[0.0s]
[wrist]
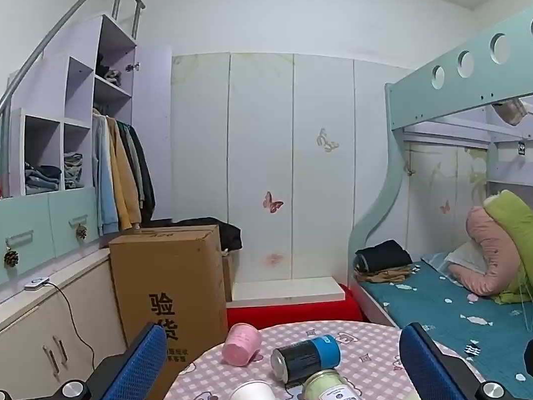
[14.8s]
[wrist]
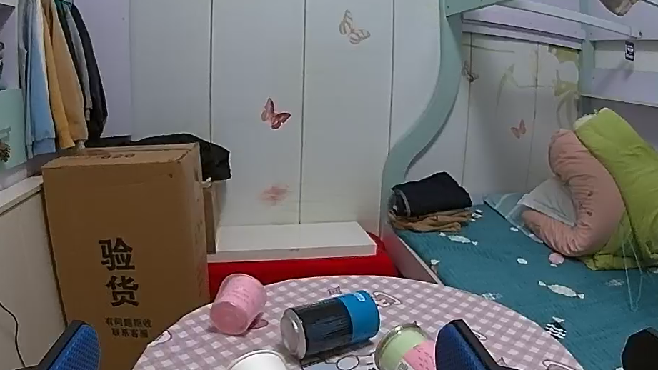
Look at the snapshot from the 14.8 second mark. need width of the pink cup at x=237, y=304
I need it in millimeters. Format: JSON {"value_mm": 65}
